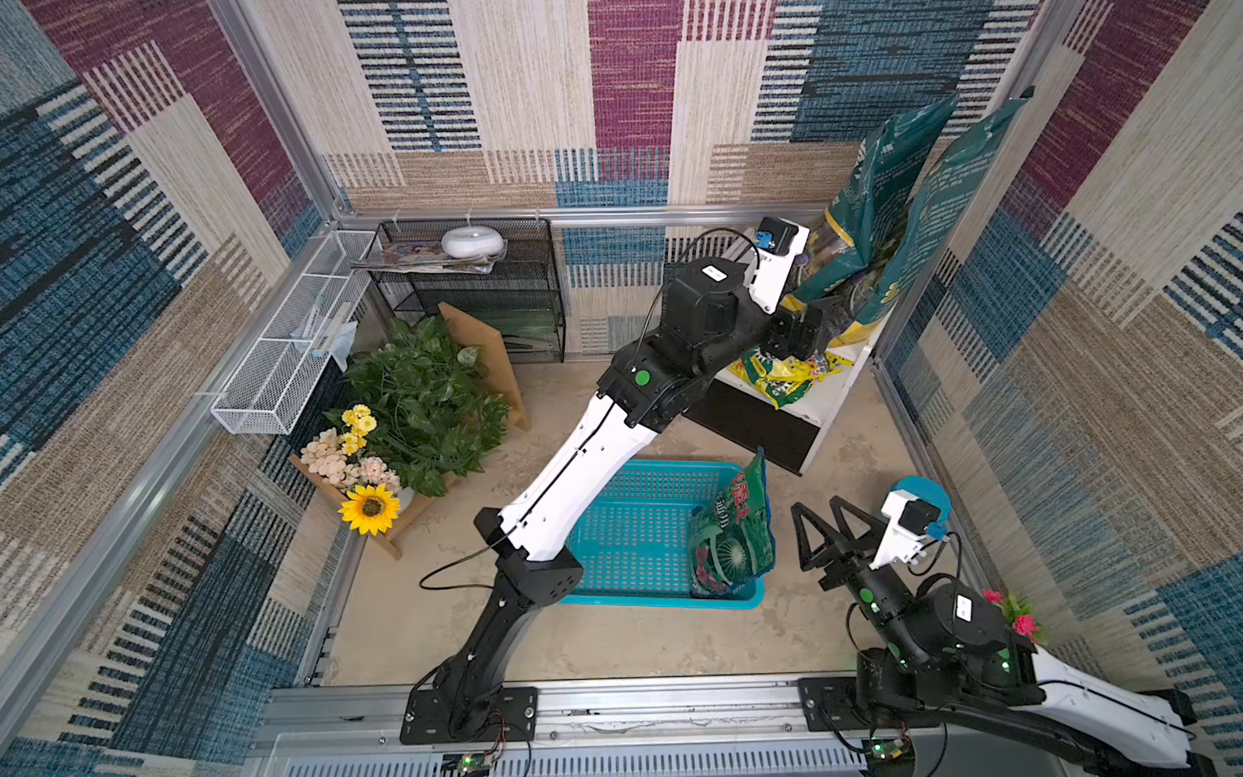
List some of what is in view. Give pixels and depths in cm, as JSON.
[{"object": "small yellow flowers", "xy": [360, 419], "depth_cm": 71.2}, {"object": "wooden board", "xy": [488, 342], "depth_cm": 87.6}, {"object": "green leafy artificial plant", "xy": [431, 410], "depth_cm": 78.8}, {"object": "black wire mesh rack", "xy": [519, 297], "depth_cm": 112.8}, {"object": "pale pink flower bouquet", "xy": [325, 455], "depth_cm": 76.0}, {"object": "white round device", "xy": [469, 241], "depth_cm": 88.2}]
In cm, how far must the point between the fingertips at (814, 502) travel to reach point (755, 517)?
10.4
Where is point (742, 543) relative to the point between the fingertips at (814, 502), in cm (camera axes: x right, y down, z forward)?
-7.2, 8.3, 10.1
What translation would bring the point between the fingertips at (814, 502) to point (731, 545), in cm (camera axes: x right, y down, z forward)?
-8.4, 9.1, 11.7
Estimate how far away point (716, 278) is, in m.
0.449
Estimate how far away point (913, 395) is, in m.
1.141
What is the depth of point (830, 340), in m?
0.705
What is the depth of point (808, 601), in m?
0.858
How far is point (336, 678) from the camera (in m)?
0.790
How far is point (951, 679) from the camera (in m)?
0.518
